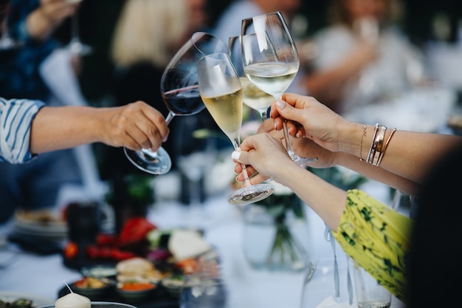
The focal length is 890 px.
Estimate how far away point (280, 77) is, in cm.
132.0
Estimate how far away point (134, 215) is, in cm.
188.1
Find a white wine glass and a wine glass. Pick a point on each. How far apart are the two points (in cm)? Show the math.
White wine glass: at (271, 60), depth: about 130.6 cm
Wine glass: at (228, 114), depth: about 129.7 cm
Offset across the image: about 10.2 cm
Depth offset = 130.6 - 129.7 = 0.9 cm
Total distance = sqrt(offset across the image^2 + depth offset^2) = sqrt(10.2^2 + 0.9^2) = 10.2 cm
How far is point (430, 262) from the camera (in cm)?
88.1
